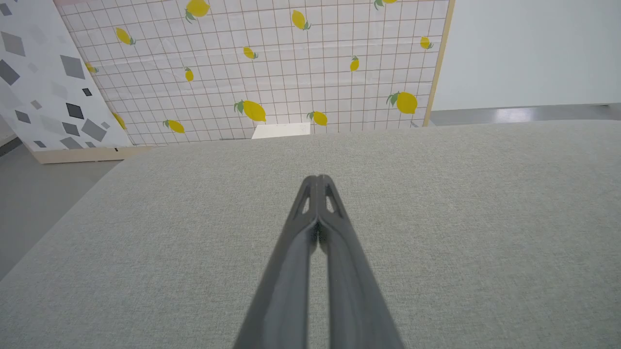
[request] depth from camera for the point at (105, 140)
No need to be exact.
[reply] 42 in
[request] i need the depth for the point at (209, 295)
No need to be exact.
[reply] 9 in
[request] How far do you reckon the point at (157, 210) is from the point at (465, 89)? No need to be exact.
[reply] 49 in
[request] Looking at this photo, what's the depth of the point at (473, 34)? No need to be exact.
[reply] 36 in
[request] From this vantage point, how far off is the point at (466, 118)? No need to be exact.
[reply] 44 in
